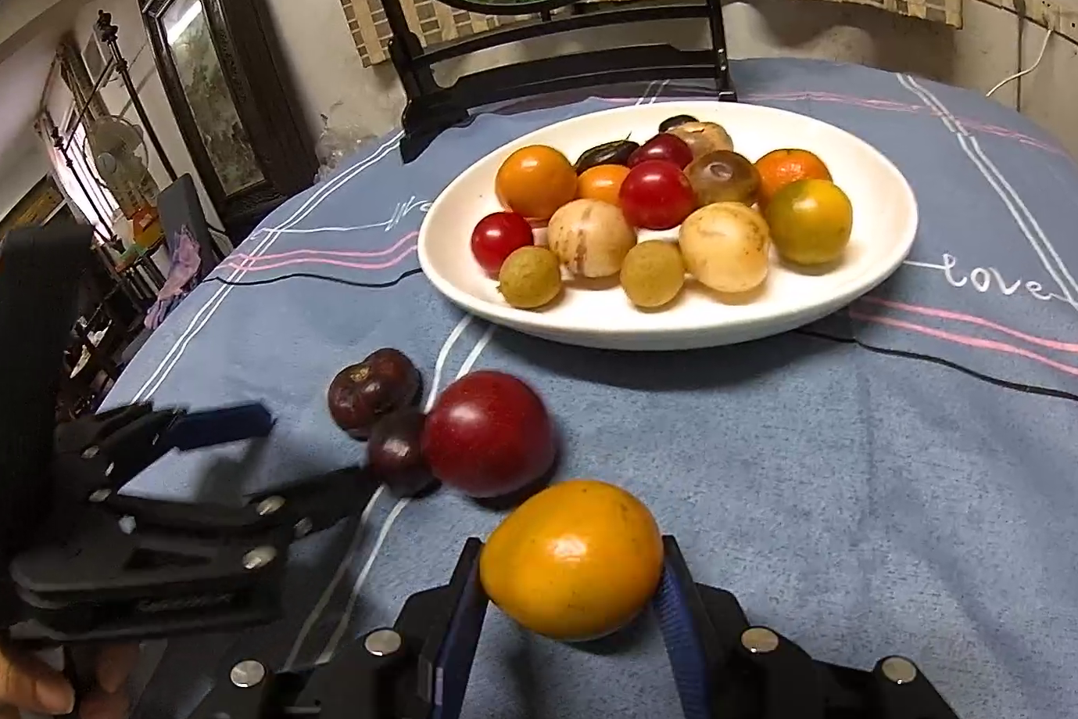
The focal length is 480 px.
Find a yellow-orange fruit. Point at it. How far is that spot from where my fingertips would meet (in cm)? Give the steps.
Where the fingertips would meet: pixel (578, 561), depth ≈ 12.9 cm
Yellow-orange fruit: pixel (571, 556), depth ≈ 9.4 cm
Forward = object depth − fingertip depth = 9.4 − 12.9 = -3.5 cm
Right of the fingertips ≈ -0.2 cm
Down from the fingertips ≈ -1.1 cm
Total distance = √(forward² + right² + down²) = √((-3.5)² + (-0.2)² + (-1.1)²) = 3.7 cm
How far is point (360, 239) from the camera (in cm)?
31.8
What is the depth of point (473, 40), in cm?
38.4
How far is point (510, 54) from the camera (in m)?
0.931
